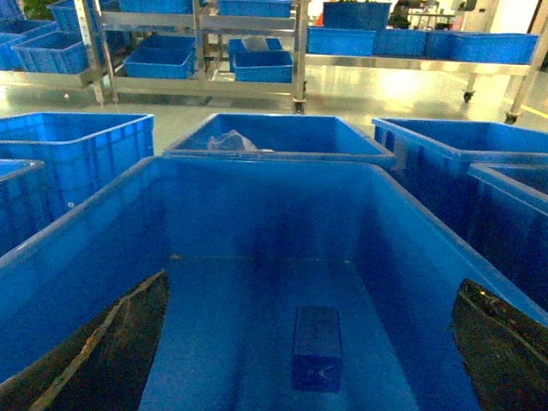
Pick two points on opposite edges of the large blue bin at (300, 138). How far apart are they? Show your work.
True span ≈ 34.9 cm
Edge pixels: (190, 132), (377, 143)
Apparent span = √((377 − 190)² + (143 − 132)²) = 187 px
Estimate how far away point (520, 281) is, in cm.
40.4
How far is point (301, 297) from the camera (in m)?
0.456
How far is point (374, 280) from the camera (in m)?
0.439
